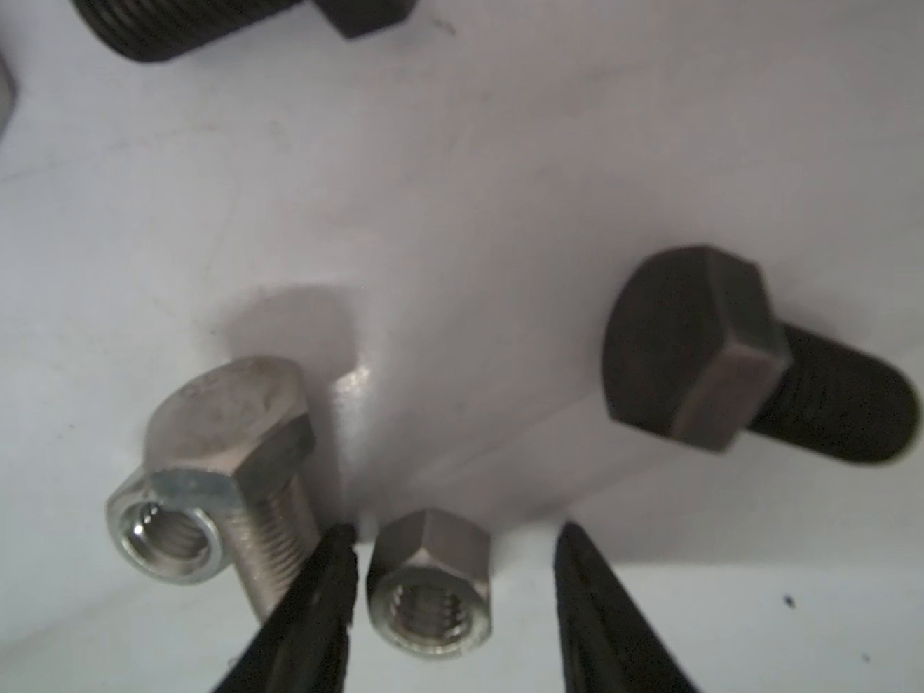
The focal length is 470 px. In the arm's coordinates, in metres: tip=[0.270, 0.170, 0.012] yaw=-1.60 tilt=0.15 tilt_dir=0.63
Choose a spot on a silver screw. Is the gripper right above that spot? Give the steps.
Silver screw: pixel (240, 468)
Spot straight below the gripper: (455, 557)
Gap right in the image ≈ -0.029 m
Gap up in the image ≈ 0.035 m
Image right, in the arm's axes = (cos(yaw), sin(yaw)) = (cos(-1.60), sin(-1.60)) = (-0.029, -1.000)
Image up, in the arm's axes = (-sin(yaw), cos(yaw)) = (1.000, -0.029)
Move = gap right · image right + gap up · image up = -0.029 · (-0.029, -1.000) + 0.035 · (1.000, -0.029) = (0.036, 0.028) m
Goal = tip + move = (0.270, 0.170) + (0.036, 0.028) = (0.306, 0.198) m
Distance to move = √(0.036² + 0.028²) = 0.046 m
Lined up (within 0.02 m)? 0.046 ≥ 0.02, so no
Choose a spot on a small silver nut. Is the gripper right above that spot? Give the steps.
Small silver nut: pixel (427, 585)
Spot straight below the gripper: (455, 557)
Gap right in the image ≈ -0.004 m
Gap up in the image ≈ 0.004 m
Image right, in the arm's axes = (cos(yaw), sin(yaw)) = (cos(-1.60), sin(-1.60)) = (-0.029, -1.000)
Image up, in the arm's axes = (-sin(yaw), cos(yaw)) = (1.000, -0.029)
Move = gap right · image right + gap up · image up = -0.004 · (-0.029, -1.000) + 0.004 · (1.000, -0.029) = (0.004, 0.004) m
Goal = tip + move = (0.270, 0.170) + (0.004, 0.004) = (0.274, 0.174) m
Distance to move = √(0.004² + 0.004²) = 0.006 m
Lined up (within 0.02 m)? 0.006 < 0.02, so yes
